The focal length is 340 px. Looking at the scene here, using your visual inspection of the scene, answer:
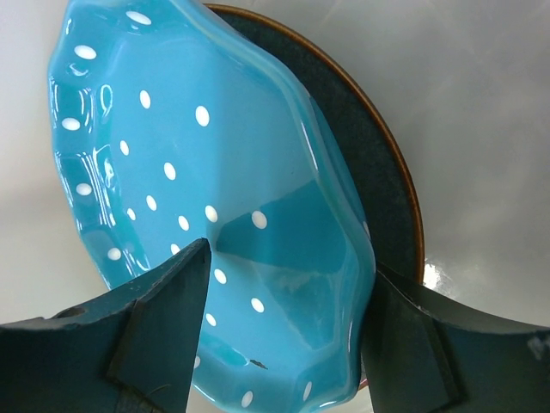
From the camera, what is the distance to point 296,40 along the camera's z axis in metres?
0.13

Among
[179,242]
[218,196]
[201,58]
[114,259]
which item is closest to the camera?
[201,58]

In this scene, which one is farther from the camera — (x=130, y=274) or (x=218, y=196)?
(x=130, y=274)

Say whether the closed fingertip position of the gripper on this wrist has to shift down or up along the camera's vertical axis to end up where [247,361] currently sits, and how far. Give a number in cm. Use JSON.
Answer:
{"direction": "down", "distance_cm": 5.6}

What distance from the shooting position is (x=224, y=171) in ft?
0.45

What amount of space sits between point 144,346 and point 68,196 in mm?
149

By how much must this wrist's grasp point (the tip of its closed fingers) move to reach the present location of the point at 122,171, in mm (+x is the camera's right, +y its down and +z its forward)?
(-82, -40, 30)

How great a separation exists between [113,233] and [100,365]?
0.15 metres

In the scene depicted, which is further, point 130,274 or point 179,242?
point 130,274

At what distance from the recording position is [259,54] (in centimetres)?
10.6

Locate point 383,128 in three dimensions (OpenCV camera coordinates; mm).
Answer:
(37, -29, 119)

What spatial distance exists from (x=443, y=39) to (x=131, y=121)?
13.9 cm

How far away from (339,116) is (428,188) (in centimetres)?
5.0

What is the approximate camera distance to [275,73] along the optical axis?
0.10 meters

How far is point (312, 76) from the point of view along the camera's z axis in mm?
128

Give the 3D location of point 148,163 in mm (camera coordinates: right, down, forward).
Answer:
(-64, -23, 165)

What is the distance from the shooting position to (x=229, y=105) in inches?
4.91

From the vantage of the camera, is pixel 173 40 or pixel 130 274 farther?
pixel 130 274

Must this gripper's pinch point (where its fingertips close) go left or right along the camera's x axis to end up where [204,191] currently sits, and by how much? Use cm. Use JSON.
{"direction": "left", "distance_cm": 3.0}

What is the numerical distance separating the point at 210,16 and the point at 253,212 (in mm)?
70

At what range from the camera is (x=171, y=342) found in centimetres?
9.9

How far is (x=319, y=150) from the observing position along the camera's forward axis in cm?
11.0

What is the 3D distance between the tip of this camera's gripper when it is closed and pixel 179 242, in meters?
0.05

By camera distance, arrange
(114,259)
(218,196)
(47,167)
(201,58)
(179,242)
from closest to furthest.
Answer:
(201,58) < (218,196) < (179,242) < (114,259) < (47,167)

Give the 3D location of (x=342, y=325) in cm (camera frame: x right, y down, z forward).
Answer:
(2.3, 4.2, 12.2)

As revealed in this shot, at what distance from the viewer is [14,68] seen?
0.24m
